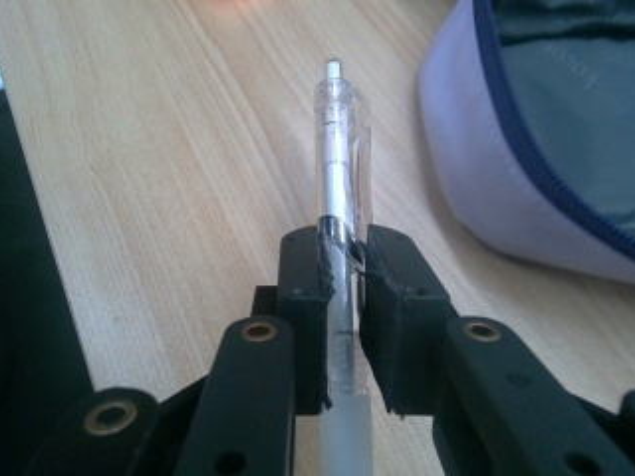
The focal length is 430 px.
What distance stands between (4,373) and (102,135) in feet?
0.39

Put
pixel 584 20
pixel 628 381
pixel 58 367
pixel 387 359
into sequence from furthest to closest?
pixel 58 367, pixel 584 20, pixel 628 381, pixel 387 359

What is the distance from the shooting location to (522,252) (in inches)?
5.37

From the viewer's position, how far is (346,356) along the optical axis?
0.09 meters

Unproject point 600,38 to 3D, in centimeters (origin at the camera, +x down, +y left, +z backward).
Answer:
(-8.0, -11.4, -17.6)

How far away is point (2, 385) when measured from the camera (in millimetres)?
189

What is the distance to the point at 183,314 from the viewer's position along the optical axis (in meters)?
0.14

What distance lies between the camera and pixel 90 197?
0.518ft

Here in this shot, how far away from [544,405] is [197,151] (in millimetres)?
144

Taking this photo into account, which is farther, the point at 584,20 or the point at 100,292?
the point at 584,20

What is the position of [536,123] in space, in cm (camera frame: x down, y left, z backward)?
(-4.1, -7.8, -15.5)

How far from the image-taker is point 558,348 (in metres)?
0.14

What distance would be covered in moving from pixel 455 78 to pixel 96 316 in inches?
5.71

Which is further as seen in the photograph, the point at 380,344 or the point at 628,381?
the point at 628,381

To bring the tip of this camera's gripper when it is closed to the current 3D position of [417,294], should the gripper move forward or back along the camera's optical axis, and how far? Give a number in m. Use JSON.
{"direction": "back", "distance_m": 0.035}

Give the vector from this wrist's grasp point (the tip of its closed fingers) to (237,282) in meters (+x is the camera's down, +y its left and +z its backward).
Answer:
(0.007, 0.033, -0.033)

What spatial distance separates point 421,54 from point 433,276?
13.5cm

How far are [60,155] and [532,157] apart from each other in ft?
0.55

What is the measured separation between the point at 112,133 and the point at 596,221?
0.550ft

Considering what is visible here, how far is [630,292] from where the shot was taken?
144 millimetres

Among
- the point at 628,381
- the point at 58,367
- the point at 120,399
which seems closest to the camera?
the point at 120,399

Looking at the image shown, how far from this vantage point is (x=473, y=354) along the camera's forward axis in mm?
67

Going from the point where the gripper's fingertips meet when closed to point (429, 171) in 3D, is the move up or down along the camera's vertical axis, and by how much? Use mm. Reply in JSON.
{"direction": "up", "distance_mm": 33}

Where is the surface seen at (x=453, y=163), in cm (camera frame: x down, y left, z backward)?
(-2.4, -4.5, -14.3)

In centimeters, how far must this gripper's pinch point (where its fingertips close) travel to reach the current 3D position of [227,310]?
4.8

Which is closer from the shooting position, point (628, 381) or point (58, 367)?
point (628, 381)

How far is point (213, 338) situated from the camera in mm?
138
